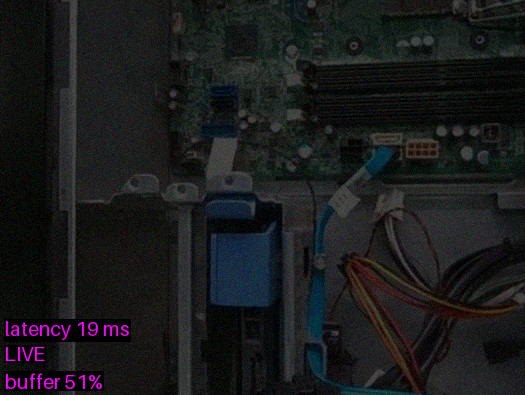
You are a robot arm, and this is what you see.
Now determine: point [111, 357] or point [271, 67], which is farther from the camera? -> point [271, 67]
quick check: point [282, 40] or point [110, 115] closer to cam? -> point [110, 115]
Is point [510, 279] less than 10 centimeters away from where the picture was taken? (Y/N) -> N
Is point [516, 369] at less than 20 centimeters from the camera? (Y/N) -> N
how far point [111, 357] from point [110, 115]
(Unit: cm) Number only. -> 12.4
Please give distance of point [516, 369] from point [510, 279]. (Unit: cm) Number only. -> 6.4
